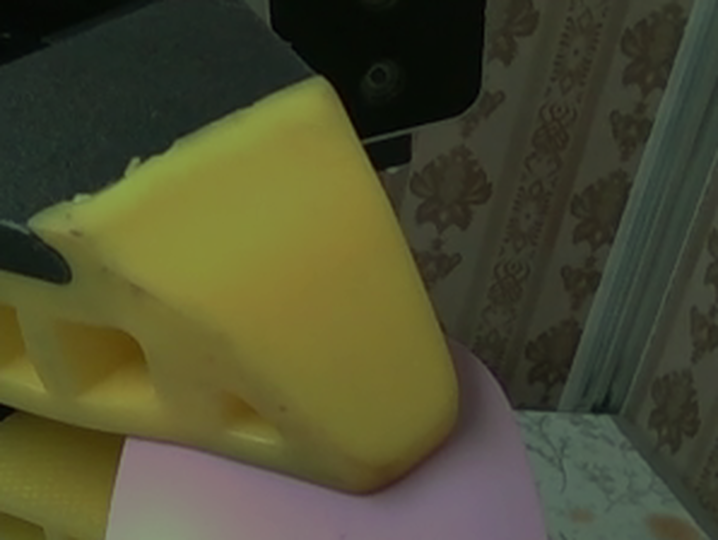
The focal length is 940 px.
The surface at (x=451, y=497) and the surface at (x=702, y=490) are 0.71 m apart.
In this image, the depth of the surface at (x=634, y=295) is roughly 0.80 m.
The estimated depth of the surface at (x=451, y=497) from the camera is 0.09 m.
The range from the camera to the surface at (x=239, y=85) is 0.10 m.
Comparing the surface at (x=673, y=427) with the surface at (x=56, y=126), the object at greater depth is the surface at (x=673, y=427).
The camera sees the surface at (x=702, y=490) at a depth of 0.73 m.
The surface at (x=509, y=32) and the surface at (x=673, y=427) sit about 0.35 m from each other.
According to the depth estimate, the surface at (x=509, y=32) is 0.71 m from the camera.
